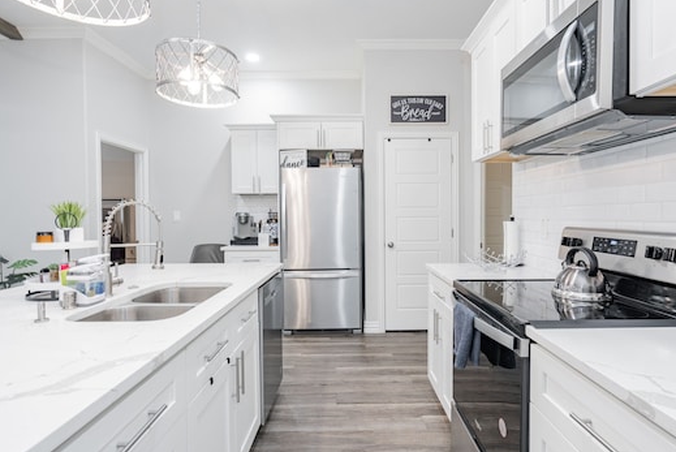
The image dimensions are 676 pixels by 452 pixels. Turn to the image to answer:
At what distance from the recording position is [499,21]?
2.07 meters

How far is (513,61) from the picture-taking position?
1755mm

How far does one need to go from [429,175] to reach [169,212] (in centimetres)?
324

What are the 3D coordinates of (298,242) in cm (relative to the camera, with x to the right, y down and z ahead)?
(-39, 17, 389)

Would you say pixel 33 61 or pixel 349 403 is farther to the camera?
pixel 33 61

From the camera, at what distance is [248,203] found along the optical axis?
4.83 metres

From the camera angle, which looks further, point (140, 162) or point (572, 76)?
point (140, 162)

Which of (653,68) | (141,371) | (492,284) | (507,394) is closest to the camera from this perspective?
(141,371)

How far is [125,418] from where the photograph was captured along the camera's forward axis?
833 mm

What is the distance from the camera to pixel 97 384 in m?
0.77

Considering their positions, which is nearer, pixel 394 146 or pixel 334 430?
pixel 334 430

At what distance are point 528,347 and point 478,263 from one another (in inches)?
52.1

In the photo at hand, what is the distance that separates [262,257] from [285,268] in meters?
0.37

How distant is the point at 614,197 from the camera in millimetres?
1574

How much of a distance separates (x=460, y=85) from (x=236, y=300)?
3.29 metres

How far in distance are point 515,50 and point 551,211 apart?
888 mm

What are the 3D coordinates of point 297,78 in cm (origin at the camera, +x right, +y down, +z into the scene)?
(-50, -184, 478)

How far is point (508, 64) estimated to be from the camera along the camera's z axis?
1821 millimetres

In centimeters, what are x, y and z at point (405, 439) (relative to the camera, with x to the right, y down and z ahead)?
(37, 116, 208)

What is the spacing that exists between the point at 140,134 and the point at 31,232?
152 centimetres

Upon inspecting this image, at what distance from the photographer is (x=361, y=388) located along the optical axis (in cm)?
269

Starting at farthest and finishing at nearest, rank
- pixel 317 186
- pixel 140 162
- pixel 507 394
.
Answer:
1. pixel 140 162
2. pixel 317 186
3. pixel 507 394

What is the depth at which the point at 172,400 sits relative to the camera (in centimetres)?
107
